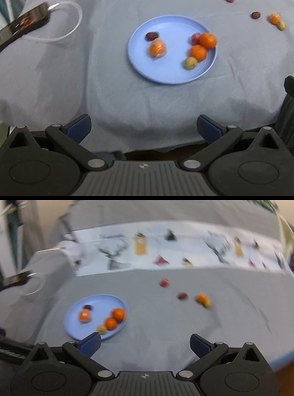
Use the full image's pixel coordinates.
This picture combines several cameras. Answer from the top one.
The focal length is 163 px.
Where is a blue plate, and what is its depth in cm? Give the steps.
Pixel: (165, 72)
Edges: (127, 49), (217, 49)
Apparent size = 217 - 127 = 90 px
Actual size ~ 20.0 cm
Depth = focal length * actual size / apparent size = 163 * 20.0 / 90 = 36.2 cm
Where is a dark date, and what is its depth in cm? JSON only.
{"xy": [151, 36], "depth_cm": 38.0}
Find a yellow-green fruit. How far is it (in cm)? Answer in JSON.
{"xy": [190, 63], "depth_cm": 32.6}
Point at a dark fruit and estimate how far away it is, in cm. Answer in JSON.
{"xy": [255, 15], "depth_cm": 37.4}
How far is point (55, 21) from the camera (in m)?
0.287
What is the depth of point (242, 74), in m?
0.309
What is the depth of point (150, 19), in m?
0.441
